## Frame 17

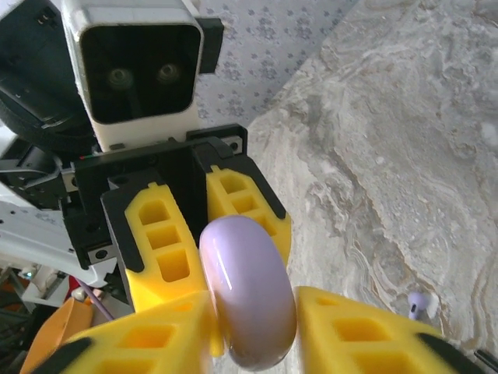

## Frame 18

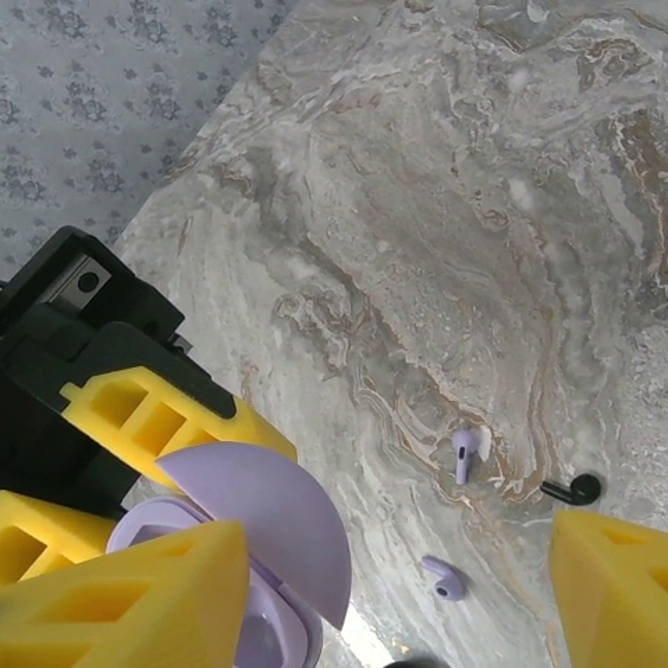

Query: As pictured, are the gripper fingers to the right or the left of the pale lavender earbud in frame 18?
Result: Left
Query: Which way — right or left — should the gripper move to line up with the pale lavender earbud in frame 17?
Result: Right
